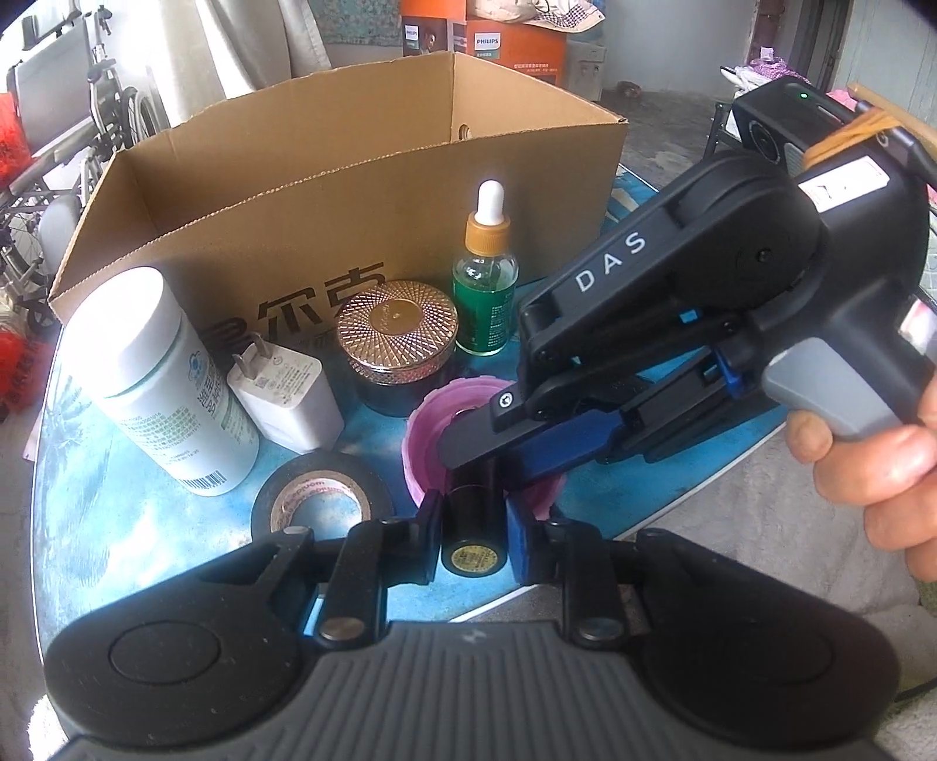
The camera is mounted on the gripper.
Can you estimate how wide the rose-gold lid actually is (mm)? Return JSON.
Answer: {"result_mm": 57}
Which object has the greater depth, the cardboard box at pixel [300, 194] or the rose-gold lid? Return JSON.
Answer: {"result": "rose-gold lid"}
distance from camera to the white bottle at pixel [132, 347] (mm)? Return JSON.
Answer: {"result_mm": 116}
